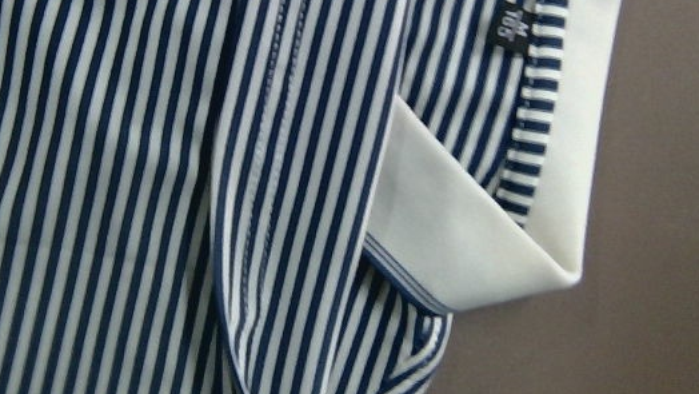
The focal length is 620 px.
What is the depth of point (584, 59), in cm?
19.7
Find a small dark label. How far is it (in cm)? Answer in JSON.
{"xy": [510, 26], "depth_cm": 19.3}
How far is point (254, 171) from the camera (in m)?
0.183
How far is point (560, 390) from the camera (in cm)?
20.7
